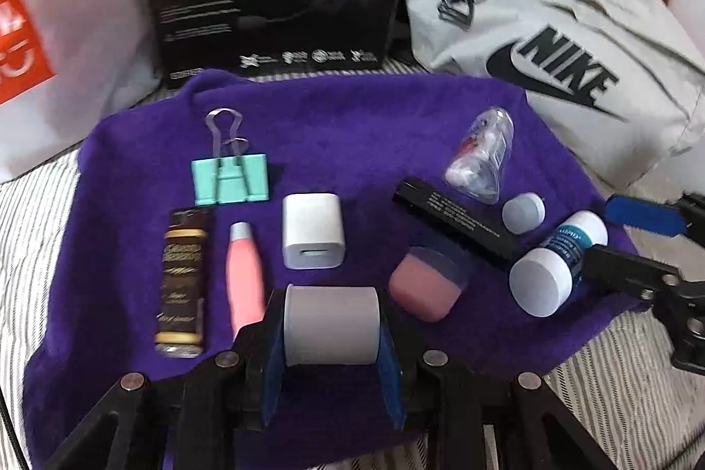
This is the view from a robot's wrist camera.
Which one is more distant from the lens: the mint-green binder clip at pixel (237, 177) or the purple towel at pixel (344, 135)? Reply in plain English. The purple towel lies farther out.
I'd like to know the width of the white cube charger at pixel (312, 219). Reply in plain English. I'd say 0.027 meters.
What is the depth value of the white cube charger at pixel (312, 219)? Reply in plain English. The camera is 0.145 meters from the white cube charger at pixel (312, 219).
